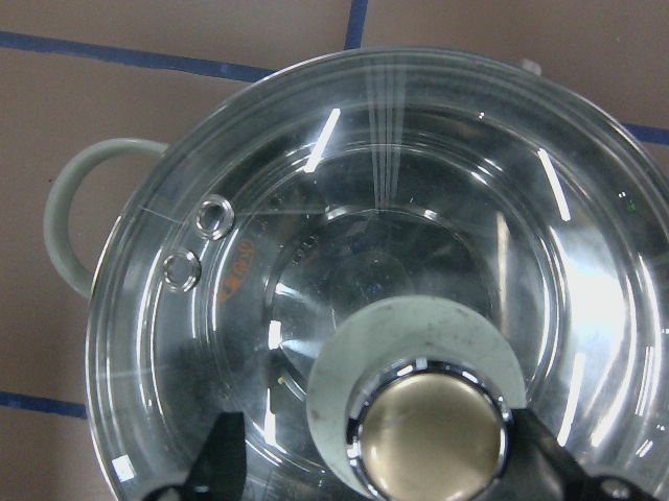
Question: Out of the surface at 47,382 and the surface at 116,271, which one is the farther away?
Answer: The surface at 47,382.

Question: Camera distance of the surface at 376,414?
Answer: 12.7 cm.

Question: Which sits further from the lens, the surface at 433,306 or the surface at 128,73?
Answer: The surface at 128,73.

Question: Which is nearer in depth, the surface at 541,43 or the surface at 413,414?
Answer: The surface at 413,414.

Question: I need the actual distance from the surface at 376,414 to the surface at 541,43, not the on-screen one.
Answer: 27.4 cm.

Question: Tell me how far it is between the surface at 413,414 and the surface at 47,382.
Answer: 29.5 cm.

